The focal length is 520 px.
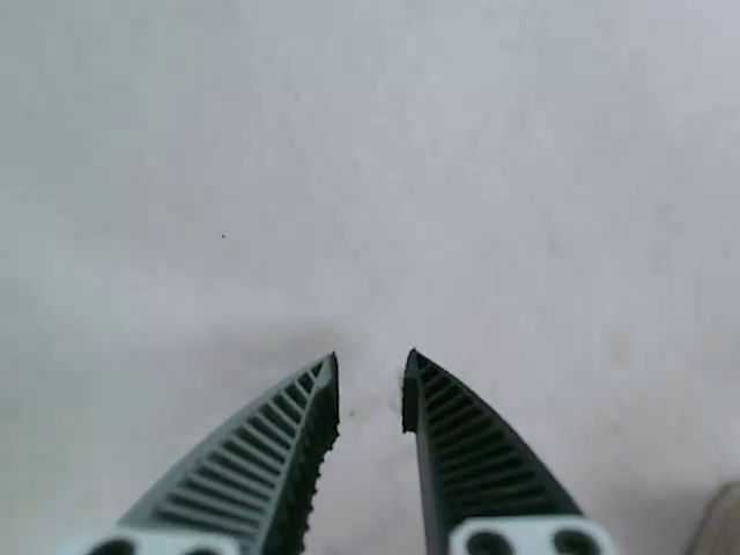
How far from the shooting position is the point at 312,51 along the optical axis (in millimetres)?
140

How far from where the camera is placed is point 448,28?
0.14 metres

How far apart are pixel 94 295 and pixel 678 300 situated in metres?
0.18

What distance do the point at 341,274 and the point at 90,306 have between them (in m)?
0.07

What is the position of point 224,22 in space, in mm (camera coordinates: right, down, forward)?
(-34, -64, 137)

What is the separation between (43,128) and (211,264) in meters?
0.06

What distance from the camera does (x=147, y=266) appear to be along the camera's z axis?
0.503ft

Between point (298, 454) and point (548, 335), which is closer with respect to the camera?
point (298, 454)

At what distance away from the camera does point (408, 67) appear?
142 mm

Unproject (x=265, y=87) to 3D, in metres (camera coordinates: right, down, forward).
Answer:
(-0.025, -0.049, 0.142)

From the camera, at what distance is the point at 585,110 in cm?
14.8

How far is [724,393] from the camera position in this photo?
0.570 ft

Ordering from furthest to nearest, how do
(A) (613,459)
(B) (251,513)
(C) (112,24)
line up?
(A) (613,459), (C) (112,24), (B) (251,513)

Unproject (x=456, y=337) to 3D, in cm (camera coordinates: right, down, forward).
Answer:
(3.1, 2.1, 16.4)

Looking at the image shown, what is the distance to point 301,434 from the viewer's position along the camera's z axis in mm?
101

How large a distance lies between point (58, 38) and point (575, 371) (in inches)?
6.95

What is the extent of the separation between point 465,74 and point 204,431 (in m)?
0.13

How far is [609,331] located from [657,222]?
36mm

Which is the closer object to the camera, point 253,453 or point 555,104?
point 253,453

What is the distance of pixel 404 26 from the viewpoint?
0.14m

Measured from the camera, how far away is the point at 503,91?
0.14 metres

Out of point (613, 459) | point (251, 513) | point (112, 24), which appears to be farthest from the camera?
point (613, 459)

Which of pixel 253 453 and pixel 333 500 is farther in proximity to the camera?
pixel 333 500
